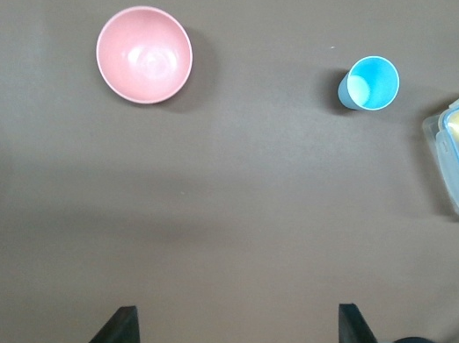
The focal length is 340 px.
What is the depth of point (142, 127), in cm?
55.2
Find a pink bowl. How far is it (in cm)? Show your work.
Position in the image: (143, 48)
Edges: (109, 20), (179, 89)
Apparent size = √((179 − 109)² + (89 − 20)²) = 98 px
True size ≈ 13.7 cm
Distance from the camera = focal length × true size ÷ apparent size = 340 × 13.7 ÷ 98 = 47.5 cm
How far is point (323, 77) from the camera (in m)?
0.563
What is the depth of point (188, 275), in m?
0.584
